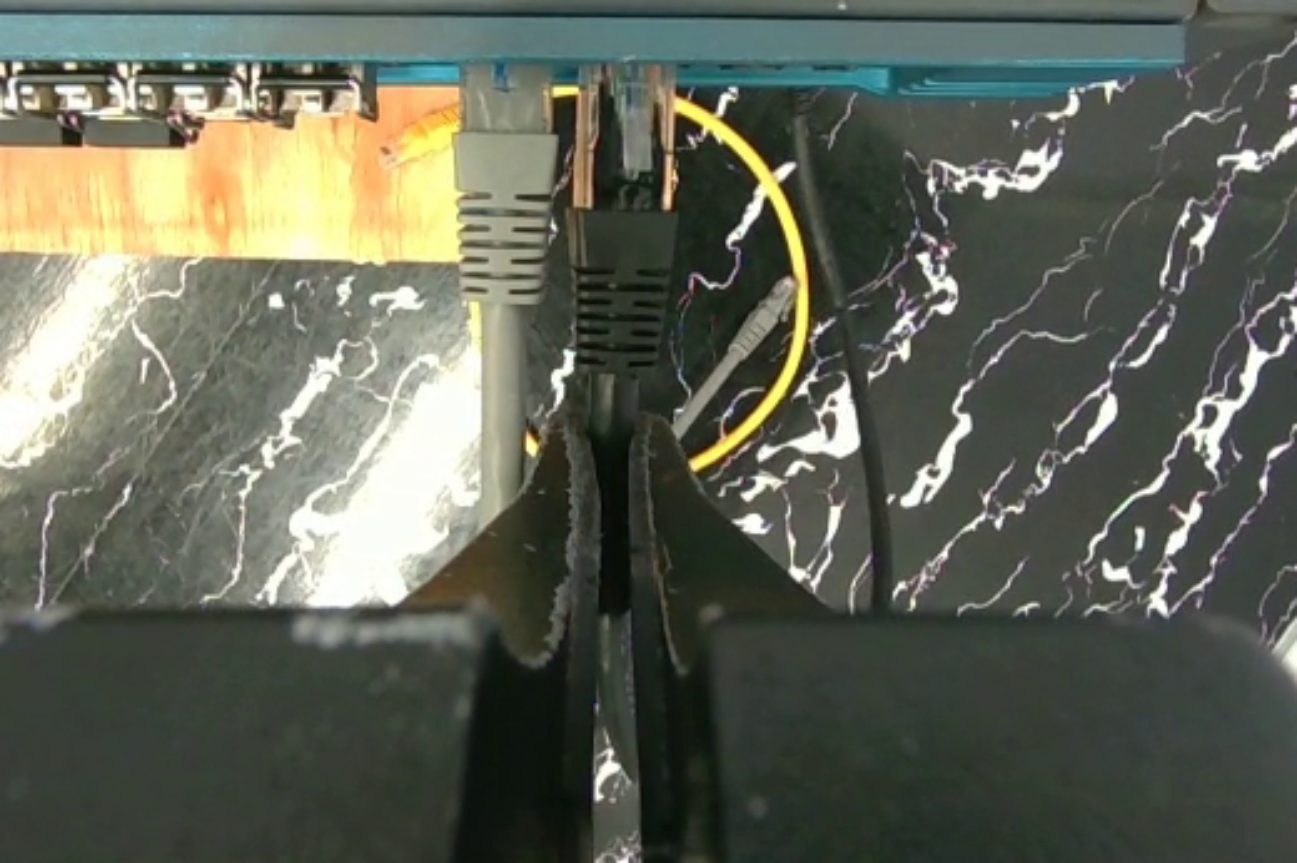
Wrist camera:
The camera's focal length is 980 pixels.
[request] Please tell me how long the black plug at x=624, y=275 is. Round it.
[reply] 0.02m.
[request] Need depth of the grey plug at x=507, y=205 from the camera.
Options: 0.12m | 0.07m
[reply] 0.12m
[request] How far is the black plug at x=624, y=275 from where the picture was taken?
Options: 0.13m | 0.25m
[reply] 0.13m
